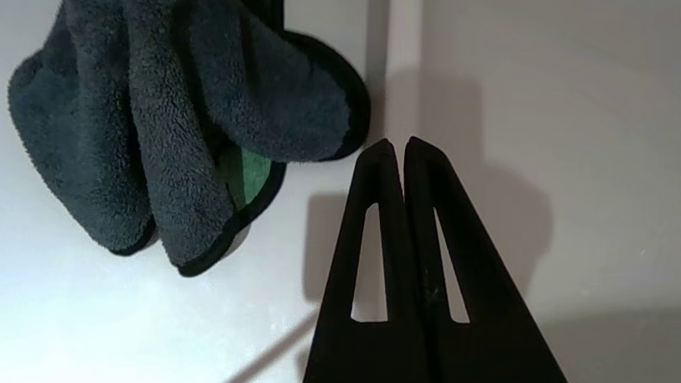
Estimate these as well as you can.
Q: What is the distance between the sink basin at column 652, row 225 and the counter at column 66, row 342, measured point to point?
A: Approximately 33.1 centimeters
Q: Depth check: is the counter at column 66, row 342 in front of the sink basin at column 652, row 225 from the camera's point of view? Write 1 for yes and 0 for no.
A: 1
Q: Say the depth of the surface at column 96, row 207.
A: Approximately 23.4 centimeters
Q: How far off is the towel at column 167, row 90 from whoever took this picture?
A: Approximately 19.6 centimeters
